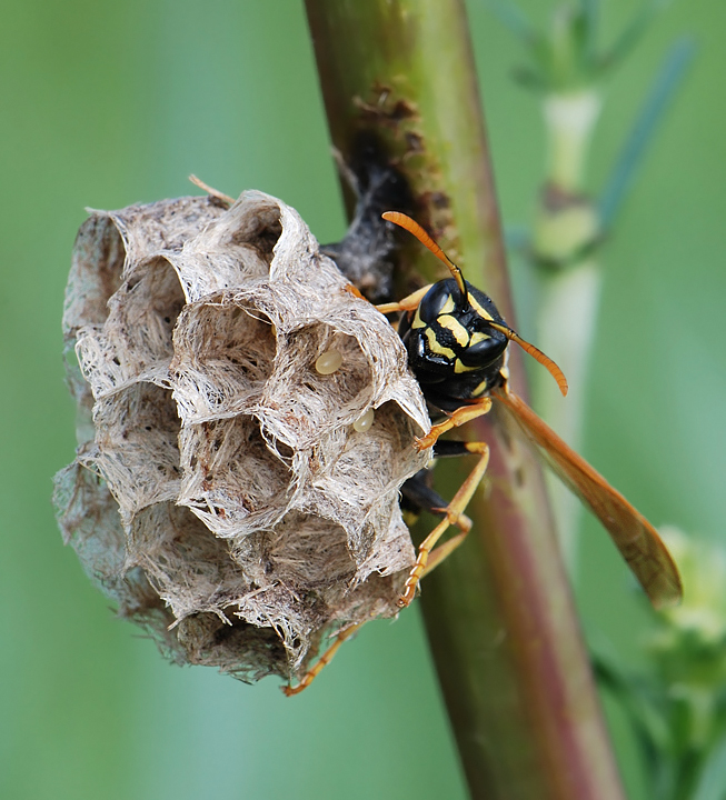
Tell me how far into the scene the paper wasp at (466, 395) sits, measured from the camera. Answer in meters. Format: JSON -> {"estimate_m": 0.048}
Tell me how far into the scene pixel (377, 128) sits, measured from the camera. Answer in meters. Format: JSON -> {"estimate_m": 0.046}
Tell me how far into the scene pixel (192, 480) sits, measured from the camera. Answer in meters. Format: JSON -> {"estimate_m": 0.044}
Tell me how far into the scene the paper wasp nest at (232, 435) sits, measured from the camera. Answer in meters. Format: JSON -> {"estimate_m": 0.046}
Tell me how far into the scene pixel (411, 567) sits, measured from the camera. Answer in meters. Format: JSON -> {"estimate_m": 0.046}
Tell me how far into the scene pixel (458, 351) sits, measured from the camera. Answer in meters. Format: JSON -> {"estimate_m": 0.046}
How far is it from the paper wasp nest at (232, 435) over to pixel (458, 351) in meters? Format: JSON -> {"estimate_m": 0.009}
